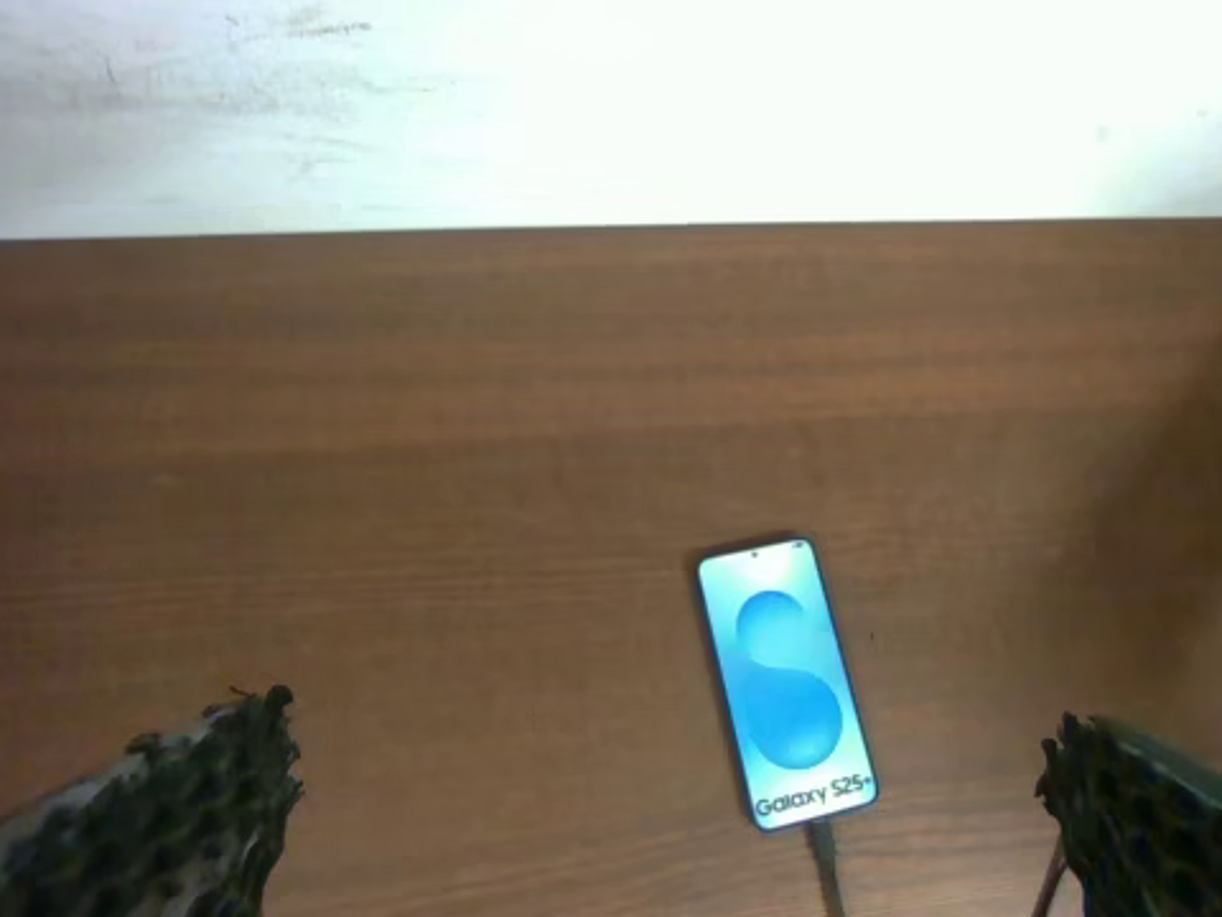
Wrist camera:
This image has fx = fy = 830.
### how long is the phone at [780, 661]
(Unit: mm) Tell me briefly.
Tip to tip, the phone at [780, 661] measures about 157 millimetres.

